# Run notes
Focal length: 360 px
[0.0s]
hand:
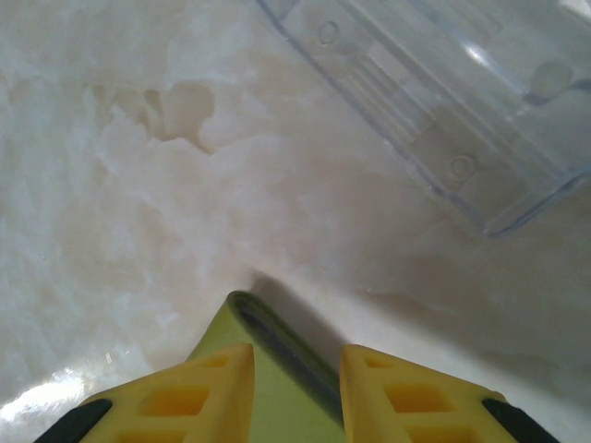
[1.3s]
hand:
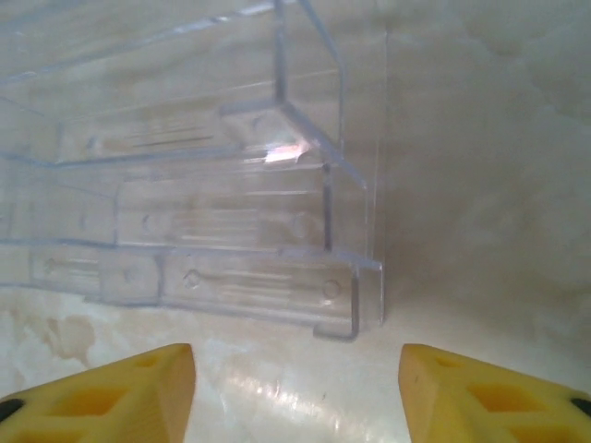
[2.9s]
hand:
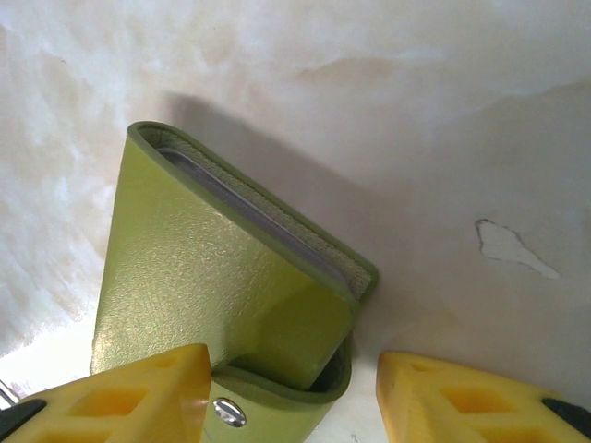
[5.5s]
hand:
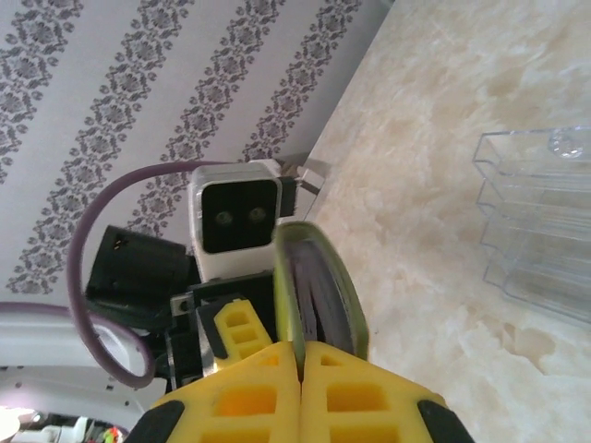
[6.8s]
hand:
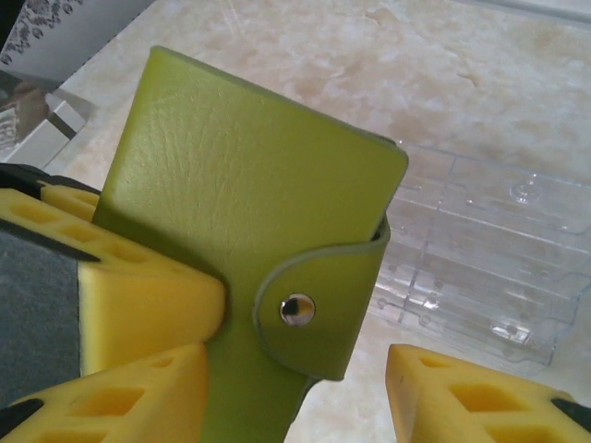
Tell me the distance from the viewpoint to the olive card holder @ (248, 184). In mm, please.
Around 98 mm
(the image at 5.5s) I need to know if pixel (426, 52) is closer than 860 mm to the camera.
Yes
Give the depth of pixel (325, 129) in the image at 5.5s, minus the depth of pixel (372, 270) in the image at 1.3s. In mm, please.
581 mm
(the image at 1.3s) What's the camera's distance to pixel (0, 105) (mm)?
Around 216 mm
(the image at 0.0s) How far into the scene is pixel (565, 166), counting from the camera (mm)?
Around 95 mm
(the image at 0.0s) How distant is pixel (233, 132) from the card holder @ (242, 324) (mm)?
Around 72 mm
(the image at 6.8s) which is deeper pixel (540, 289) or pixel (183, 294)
Pixel (540, 289)
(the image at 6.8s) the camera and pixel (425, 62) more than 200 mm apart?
Yes
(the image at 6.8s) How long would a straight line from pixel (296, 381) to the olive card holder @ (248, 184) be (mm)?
Around 61 mm
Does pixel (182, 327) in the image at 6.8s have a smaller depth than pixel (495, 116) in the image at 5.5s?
Yes
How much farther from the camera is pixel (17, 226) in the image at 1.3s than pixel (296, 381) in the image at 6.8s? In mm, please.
100 mm
